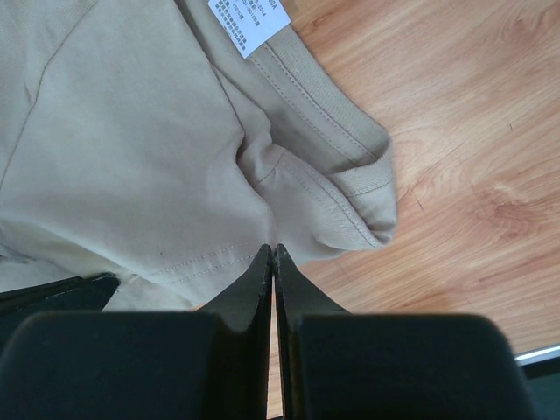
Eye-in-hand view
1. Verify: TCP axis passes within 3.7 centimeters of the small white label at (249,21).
No
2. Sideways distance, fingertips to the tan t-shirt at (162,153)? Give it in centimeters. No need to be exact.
Roughly 6 centimeters to the left.
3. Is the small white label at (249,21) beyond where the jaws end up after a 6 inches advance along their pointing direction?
No
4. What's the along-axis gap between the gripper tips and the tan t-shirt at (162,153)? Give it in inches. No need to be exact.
Approx. 3 inches.
